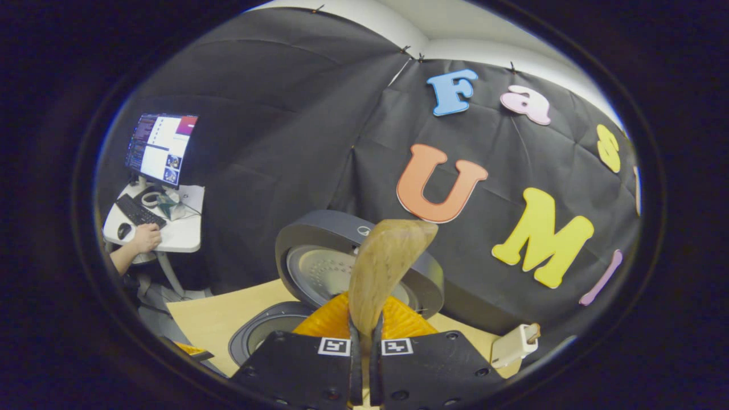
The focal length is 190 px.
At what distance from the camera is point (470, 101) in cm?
57.6

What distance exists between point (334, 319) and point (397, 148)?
0.844 meters

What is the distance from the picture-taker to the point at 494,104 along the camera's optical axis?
502 millimetres

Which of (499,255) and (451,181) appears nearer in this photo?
(499,255)

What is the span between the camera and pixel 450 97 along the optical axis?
0.638 metres

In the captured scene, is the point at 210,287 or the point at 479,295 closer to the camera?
the point at 479,295

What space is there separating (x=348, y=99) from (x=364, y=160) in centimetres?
36.7

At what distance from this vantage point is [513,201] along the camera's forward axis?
0.492 meters

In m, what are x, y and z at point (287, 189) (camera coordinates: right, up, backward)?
(-0.339, 0.172, -0.806)

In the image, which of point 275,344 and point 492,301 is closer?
point 275,344

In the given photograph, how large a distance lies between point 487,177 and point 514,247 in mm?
303

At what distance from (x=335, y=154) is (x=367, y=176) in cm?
20.5

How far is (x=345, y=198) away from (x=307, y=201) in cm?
19.8

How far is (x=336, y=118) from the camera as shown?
750 millimetres

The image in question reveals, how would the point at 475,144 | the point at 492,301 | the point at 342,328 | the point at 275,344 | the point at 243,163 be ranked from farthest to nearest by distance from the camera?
the point at 243,163
the point at 475,144
the point at 492,301
the point at 342,328
the point at 275,344

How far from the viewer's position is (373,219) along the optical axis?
0.849m

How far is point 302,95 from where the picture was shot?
632mm

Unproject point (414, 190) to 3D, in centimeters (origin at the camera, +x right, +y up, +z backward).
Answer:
(21.9, 14.7, -73.3)

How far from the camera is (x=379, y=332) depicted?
0.082 m

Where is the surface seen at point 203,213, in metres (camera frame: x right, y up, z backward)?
(-0.888, 0.057, -0.768)

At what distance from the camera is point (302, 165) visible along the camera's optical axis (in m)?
0.790

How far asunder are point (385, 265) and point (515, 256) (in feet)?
2.141

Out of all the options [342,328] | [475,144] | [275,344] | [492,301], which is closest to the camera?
[275,344]
